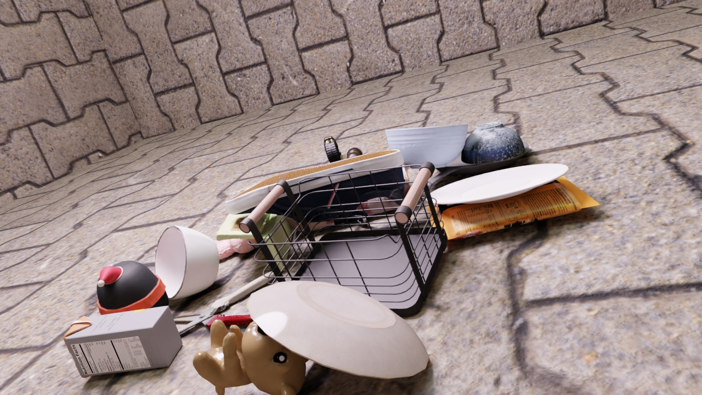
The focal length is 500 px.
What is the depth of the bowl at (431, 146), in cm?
92.0
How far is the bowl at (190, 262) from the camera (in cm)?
80.6
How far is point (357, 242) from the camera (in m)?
0.60
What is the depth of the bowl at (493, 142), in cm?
92.2
